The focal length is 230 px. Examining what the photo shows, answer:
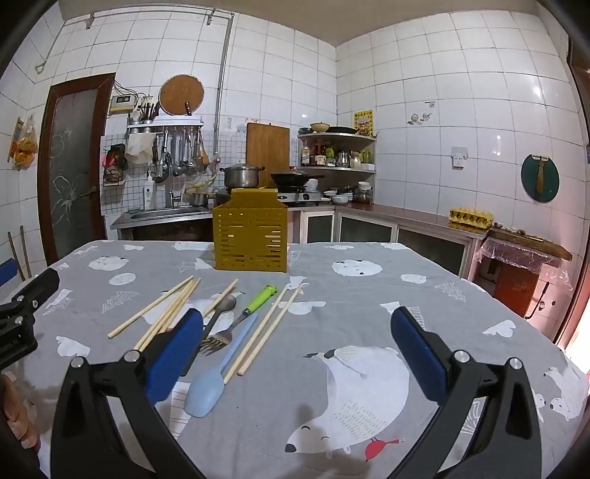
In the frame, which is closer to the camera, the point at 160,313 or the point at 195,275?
the point at 160,313

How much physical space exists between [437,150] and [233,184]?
5.235 ft

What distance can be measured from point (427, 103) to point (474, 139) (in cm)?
52.2

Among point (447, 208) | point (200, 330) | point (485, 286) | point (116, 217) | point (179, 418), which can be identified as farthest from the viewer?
point (447, 208)

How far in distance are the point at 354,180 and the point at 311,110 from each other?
860mm

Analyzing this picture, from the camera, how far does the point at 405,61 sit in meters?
1.426

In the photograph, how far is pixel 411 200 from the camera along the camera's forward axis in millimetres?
1753

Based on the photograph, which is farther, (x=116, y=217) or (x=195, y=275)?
(x=116, y=217)

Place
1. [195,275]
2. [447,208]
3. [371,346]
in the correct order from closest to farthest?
[371,346], [195,275], [447,208]

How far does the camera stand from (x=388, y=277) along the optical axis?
0.437 metres

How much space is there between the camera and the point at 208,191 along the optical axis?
1654mm

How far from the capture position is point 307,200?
1660mm

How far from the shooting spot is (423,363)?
68 mm

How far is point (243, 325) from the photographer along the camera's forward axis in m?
0.279

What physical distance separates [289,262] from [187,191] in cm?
135.8

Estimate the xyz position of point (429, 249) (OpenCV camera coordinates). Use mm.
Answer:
(796, 44, 1188)

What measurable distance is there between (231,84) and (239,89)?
83 millimetres

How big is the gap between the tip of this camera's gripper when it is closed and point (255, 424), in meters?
0.119

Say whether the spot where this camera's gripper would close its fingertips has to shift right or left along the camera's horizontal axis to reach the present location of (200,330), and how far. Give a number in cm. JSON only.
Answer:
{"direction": "left", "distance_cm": 4.6}

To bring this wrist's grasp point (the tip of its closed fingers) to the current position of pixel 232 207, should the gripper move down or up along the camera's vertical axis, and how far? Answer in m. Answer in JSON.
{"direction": "up", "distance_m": 0.116}

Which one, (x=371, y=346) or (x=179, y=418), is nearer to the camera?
(x=179, y=418)

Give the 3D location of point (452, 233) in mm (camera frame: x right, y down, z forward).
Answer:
(844, -46, 1013)

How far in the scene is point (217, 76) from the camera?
4.754ft

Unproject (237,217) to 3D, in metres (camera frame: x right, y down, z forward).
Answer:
(-0.114, -0.048, 0.436)

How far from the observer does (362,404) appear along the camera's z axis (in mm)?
159

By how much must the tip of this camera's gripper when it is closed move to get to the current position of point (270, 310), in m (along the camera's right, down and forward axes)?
(-0.038, 0.063, 0.190)

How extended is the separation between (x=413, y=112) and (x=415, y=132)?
7.64 inches
